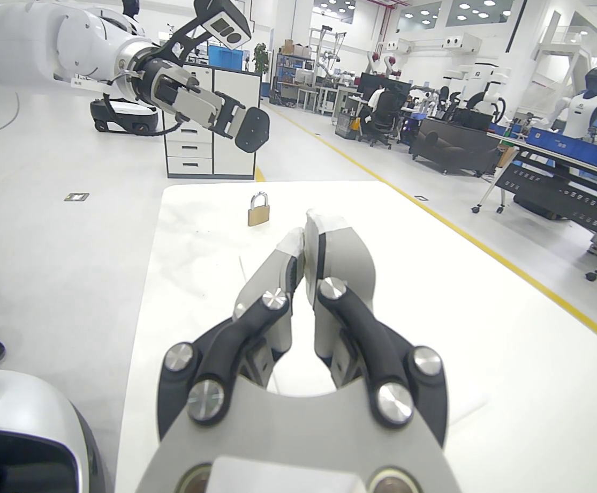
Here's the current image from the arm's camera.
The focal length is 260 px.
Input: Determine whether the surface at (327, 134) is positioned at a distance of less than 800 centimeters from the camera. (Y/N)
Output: Y
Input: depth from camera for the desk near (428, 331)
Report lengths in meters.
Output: 0.326
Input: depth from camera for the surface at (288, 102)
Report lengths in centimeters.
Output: 536.6
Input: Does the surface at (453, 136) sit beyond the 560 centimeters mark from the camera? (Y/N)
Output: N
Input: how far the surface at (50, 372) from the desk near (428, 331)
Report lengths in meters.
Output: 1.203
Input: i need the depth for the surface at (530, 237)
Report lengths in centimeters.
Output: 225.1
